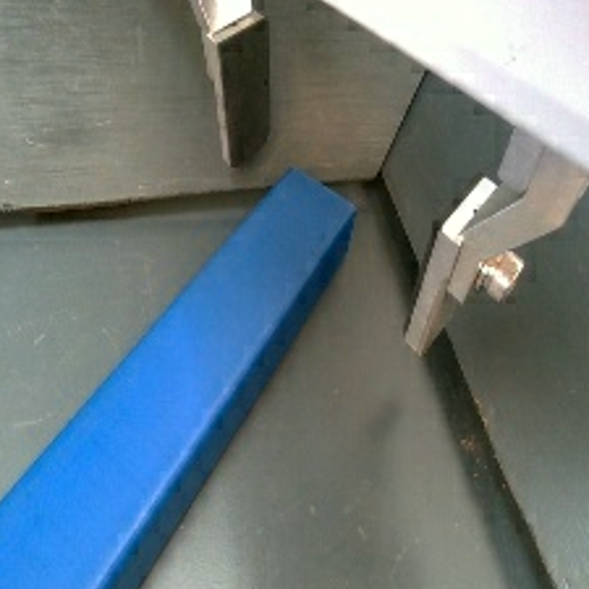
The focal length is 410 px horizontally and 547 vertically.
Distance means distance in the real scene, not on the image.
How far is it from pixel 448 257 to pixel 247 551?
3.29 inches

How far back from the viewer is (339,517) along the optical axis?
124 millimetres

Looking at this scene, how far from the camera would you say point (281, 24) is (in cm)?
17.6

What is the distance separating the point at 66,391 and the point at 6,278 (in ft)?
0.16

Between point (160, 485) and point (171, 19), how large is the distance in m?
0.14

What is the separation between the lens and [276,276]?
142mm

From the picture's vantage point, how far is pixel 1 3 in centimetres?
15.3

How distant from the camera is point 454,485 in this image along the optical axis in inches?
5.25

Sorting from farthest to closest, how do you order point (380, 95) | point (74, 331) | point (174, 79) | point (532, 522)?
point (380, 95) → point (174, 79) → point (74, 331) → point (532, 522)

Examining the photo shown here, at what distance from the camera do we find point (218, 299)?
0.13 metres

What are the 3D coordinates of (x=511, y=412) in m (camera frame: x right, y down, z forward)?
(0.070, 0.028, 0.130)

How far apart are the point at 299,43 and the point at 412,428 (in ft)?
0.42

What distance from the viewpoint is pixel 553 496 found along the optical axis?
0.12 m

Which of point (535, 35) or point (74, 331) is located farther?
point (74, 331)

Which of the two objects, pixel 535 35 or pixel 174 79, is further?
pixel 174 79

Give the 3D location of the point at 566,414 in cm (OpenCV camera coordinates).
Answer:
(8.1, 2.7, 12.0)

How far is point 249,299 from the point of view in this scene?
0.445ft

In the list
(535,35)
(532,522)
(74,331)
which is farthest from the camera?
(74,331)

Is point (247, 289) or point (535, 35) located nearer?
point (535, 35)

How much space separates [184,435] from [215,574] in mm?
31

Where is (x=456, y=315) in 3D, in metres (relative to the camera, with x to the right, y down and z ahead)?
(0.060, 0.006, 0.151)

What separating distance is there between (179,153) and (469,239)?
4.74 inches

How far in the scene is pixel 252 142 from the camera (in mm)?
180
